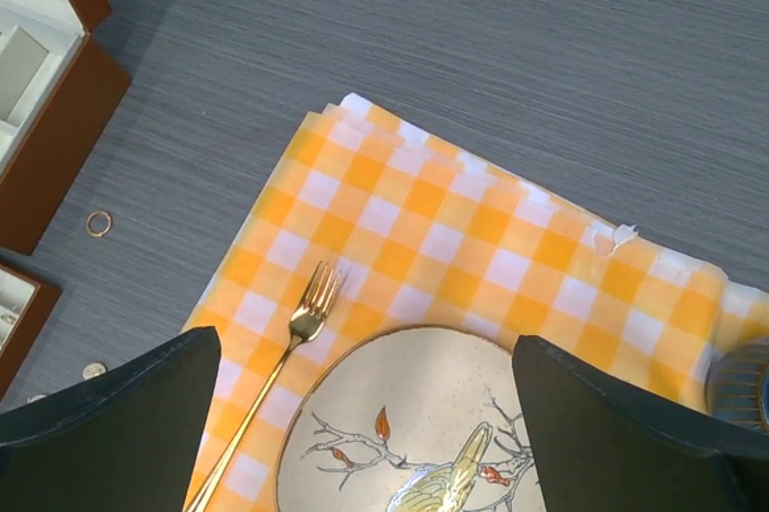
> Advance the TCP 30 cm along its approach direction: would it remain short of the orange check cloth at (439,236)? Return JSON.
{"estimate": false}
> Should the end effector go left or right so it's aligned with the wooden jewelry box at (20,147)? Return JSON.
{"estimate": "left"}
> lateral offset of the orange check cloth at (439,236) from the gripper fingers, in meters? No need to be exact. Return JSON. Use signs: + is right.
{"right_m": 0.05}
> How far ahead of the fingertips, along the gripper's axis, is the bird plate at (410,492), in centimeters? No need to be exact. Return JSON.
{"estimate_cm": 3}
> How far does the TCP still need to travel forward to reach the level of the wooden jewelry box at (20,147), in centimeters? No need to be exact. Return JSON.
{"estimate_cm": 23}
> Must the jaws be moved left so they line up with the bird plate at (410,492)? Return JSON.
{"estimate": false}
